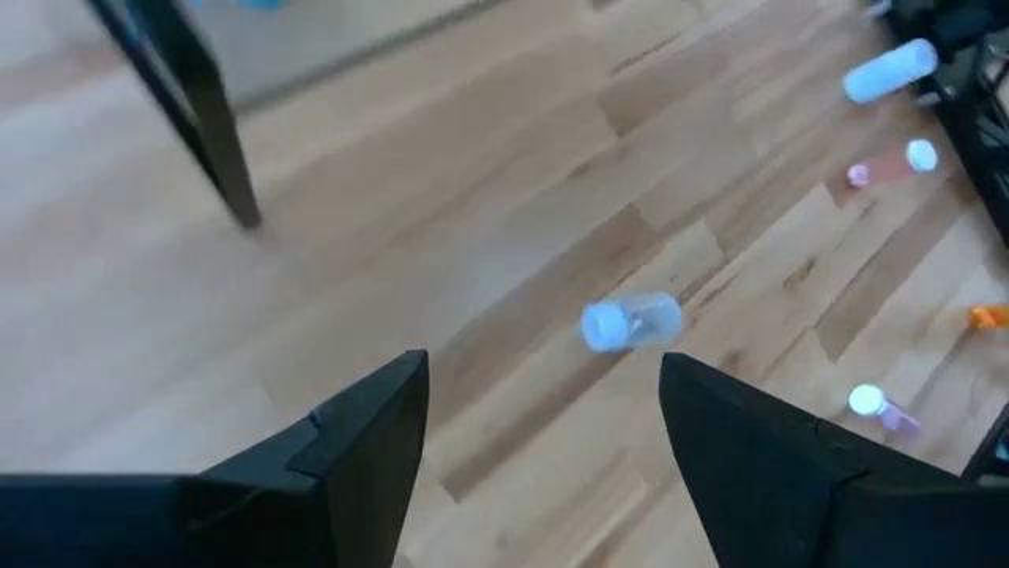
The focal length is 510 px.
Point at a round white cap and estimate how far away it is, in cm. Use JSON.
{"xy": [604, 316], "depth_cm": 33.8}
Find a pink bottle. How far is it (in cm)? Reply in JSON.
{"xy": [871, 404], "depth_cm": 43.0}
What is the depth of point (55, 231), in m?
0.257
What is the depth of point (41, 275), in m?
0.253
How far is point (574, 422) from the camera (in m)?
0.350
